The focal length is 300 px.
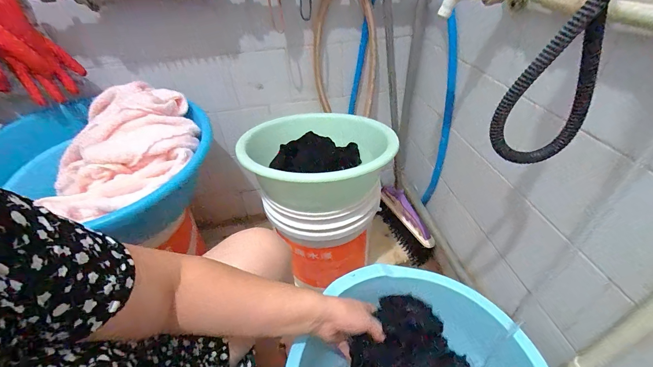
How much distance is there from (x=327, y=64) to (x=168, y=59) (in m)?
0.393

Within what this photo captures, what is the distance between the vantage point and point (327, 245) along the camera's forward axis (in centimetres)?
71.2

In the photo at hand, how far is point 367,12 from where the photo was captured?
0.725 metres

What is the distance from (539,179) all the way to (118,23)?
879 mm

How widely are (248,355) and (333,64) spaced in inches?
27.02

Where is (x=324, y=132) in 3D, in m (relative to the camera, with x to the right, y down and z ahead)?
(-0.004, -0.142, 0.821)

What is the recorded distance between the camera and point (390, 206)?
3.186 ft

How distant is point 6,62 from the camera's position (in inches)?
25.19

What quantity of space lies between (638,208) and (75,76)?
3.478ft

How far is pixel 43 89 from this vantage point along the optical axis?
2.221 feet

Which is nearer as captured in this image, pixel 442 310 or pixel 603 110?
pixel 603 110

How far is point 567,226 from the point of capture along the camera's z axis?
439 mm

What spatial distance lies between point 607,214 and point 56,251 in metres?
0.585

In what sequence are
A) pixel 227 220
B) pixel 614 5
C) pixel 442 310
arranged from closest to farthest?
pixel 614 5 → pixel 442 310 → pixel 227 220

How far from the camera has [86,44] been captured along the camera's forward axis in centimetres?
69.0

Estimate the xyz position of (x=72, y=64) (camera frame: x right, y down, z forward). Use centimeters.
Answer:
(-58.9, -27.6, 69.0)

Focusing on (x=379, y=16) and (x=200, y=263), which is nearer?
(x=200, y=263)

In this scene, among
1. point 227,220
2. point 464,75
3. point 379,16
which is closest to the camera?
point 464,75

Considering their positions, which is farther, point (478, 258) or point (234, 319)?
point (478, 258)

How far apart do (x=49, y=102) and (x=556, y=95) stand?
1.015m

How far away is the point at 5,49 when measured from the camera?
2.051 feet

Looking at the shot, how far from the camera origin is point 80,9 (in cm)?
61.5

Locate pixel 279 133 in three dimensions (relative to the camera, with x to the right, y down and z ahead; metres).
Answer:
(-0.125, -0.134, 0.788)
